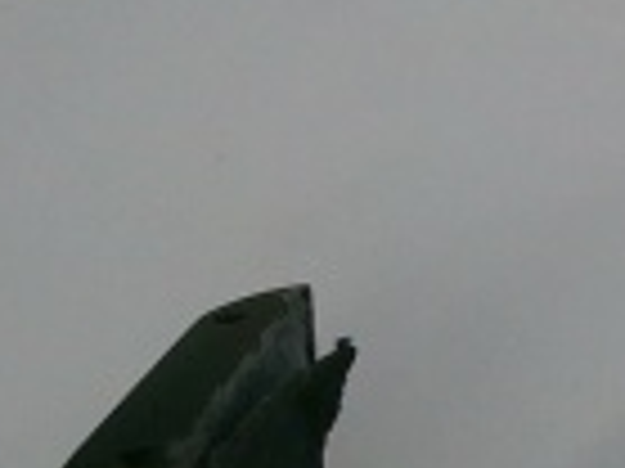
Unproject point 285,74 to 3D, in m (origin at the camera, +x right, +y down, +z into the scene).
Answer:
(-0.005, -0.039, 0.248)

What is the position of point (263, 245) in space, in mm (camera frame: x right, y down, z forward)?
(-9, 3, 217)

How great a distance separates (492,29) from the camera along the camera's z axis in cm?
25.2

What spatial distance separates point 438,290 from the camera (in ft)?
0.672

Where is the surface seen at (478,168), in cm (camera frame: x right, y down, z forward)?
(3.9, -1.5, 22.4)

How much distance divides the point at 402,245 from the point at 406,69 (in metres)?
0.054

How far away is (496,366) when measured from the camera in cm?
19.2

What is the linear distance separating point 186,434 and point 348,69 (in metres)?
0.180

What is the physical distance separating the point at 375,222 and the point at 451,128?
33 mm

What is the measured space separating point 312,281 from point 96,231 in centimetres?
4.8

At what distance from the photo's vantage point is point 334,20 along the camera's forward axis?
0.258 metres

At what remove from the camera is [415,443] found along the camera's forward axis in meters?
0.185

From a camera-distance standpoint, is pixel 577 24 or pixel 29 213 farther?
pixel 577 24

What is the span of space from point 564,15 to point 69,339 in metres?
0.144

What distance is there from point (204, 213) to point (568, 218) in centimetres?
8.0

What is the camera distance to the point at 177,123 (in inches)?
9.48

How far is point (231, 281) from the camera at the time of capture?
21.2 centimetres

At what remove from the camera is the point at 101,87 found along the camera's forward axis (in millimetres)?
250

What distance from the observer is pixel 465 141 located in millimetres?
229
